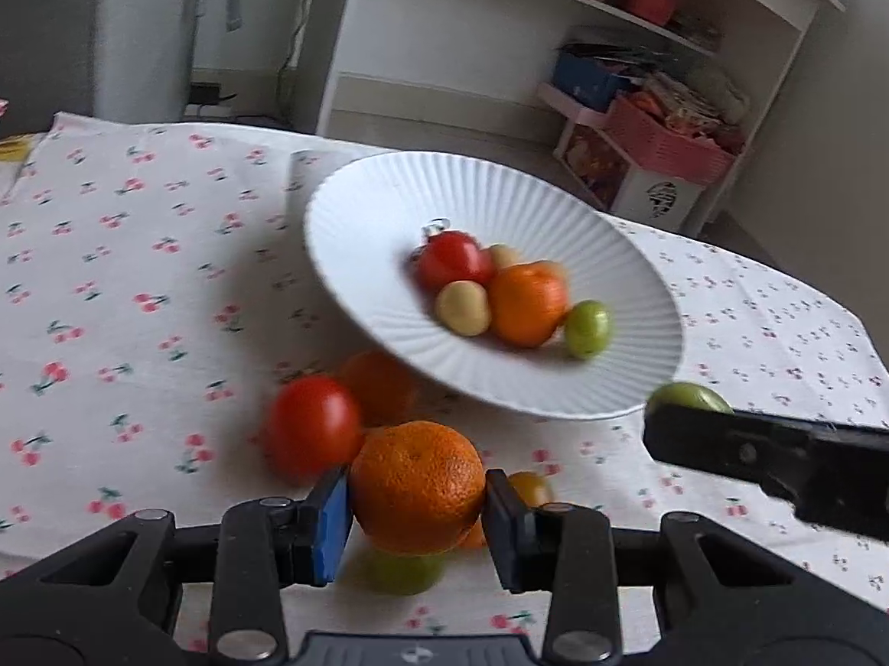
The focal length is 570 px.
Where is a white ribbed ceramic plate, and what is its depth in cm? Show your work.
Position in the image: (366, 217)
Edge pixels: (315, 193), (674, 372)
Span in pixels = √((674 − 315)² + (372 − 193)²) = 401 px
Physical span ≈ 20.5 cm
Depth = focal length × physical span / span in pixels = 570 × 20.5 / 401 = 29.1 cm
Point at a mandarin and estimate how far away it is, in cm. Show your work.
Position in the image: (418, 475)
Edge pixels: (416, 421), (416, 555)
Span in pixels = 555 − 421 = 134 px
Physical span ≈ 3.4 cm
Depth = focal length × physical span / span in pixels = 570 × 3.4 / 134 = 14.5 cm
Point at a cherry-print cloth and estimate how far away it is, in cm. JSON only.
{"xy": [95, 362], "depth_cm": 22.8}
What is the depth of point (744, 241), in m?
1.25
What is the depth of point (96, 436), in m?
0.20
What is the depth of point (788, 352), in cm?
41.1
